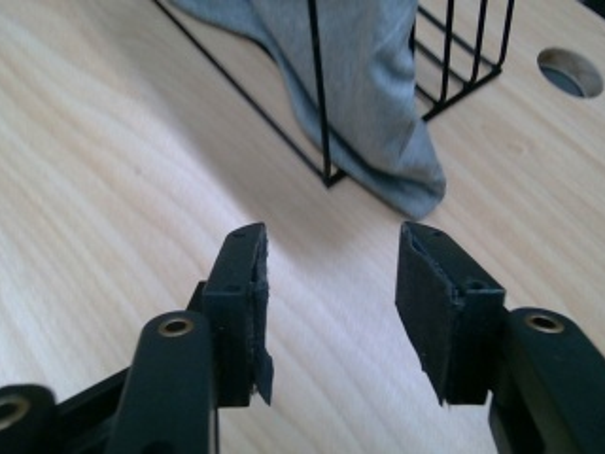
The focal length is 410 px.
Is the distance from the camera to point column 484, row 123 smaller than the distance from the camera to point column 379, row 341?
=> No
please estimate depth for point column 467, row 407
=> 0.173 m
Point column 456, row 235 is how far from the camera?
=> 0.213 m
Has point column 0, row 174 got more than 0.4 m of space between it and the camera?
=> No
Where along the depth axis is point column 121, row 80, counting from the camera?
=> 0.221 m
